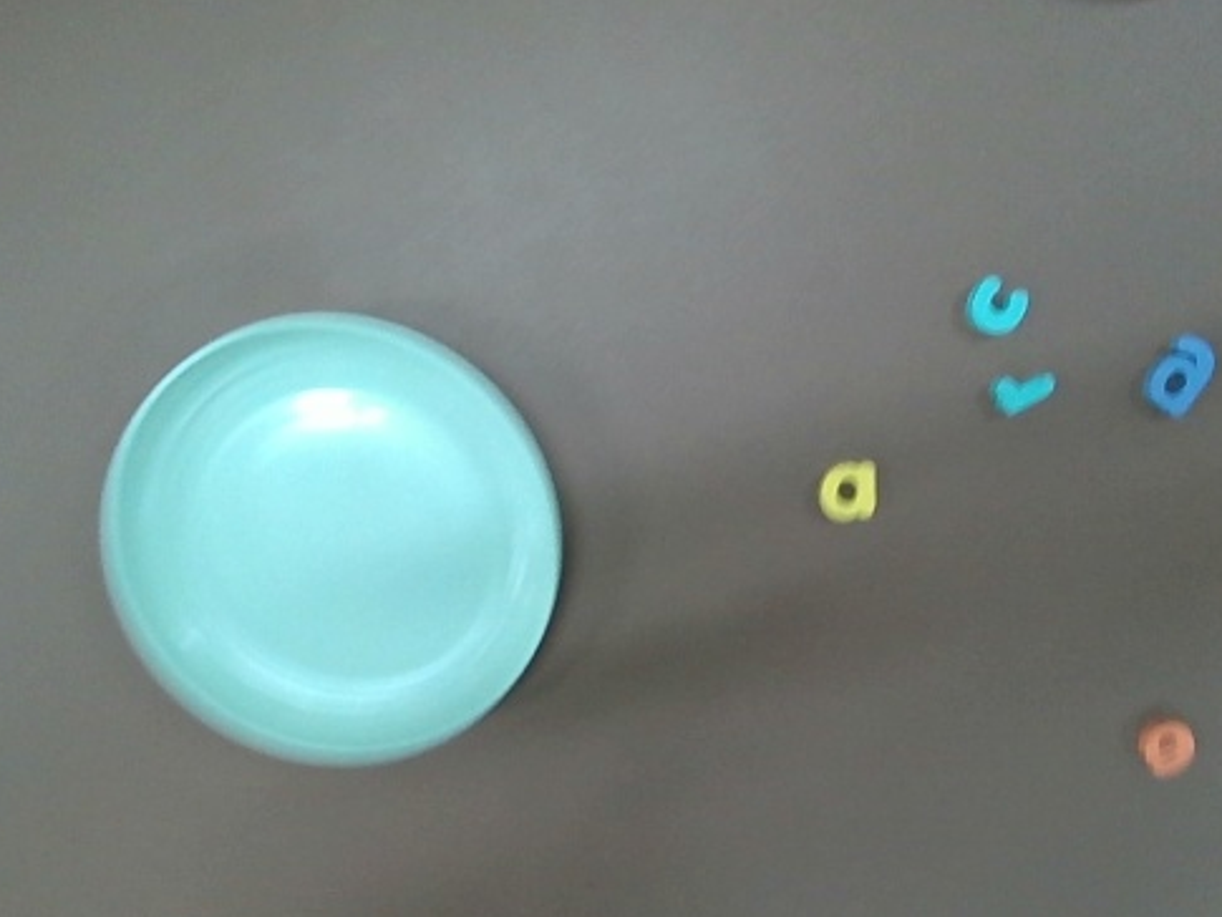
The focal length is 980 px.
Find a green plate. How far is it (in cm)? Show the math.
Pixel: (333, 515)
Edge pixels: (102, 539), (560, 539)
Size in the image = 560 - 102 = 458 px
Real size ≈ 19.9 cm
Distance = focal length · real size / size in the image = 980 · 19.9 / 458 = 42.6 cm
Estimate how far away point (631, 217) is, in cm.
42.2
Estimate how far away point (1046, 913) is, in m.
0.512
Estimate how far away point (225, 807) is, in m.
0.479
